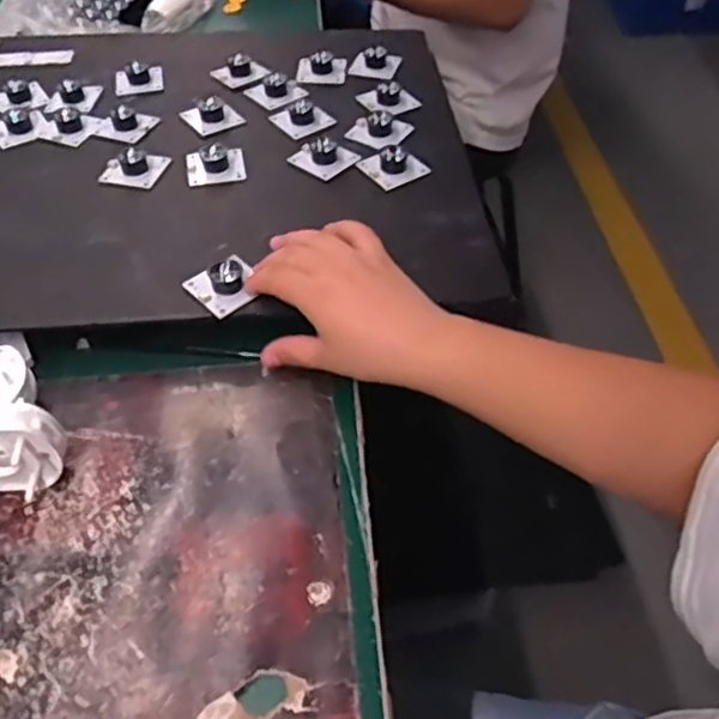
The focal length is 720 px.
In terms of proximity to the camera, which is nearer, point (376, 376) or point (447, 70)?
point (376, 376)

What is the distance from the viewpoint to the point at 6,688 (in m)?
0.349

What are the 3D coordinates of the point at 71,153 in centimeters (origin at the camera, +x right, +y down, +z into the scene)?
(-23.6, -16.8, 59.0)

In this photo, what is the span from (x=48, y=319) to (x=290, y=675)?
272 mm

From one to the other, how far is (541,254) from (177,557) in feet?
5.291

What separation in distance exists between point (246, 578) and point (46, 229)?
300 millimetres

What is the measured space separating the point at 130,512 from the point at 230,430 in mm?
76

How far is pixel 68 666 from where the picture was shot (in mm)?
354

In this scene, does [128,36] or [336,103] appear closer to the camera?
[336,103]

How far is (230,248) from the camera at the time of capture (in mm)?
510

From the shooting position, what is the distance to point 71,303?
47.3 cm

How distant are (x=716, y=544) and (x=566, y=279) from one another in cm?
158.6

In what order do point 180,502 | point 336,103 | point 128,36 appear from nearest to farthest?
point 180,502 < point 336,103 < point 128,36

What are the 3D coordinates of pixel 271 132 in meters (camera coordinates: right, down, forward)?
(-0.074, -0.191, 0.606)

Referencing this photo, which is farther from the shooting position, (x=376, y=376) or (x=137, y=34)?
(x=137, y=34)

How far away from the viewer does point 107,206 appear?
1.765ft

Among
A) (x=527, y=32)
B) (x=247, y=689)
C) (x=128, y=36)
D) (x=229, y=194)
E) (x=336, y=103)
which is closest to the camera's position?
(x=247, y=689)

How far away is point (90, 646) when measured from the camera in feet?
1.183

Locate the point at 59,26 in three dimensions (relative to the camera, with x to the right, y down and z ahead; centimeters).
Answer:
(-32.2, -35.7, 77.4)

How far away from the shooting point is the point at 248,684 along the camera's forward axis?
34.9 centimetres

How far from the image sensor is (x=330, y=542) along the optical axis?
0.399 metres

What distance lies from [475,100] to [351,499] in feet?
2.603

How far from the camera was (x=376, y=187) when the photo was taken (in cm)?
55.8
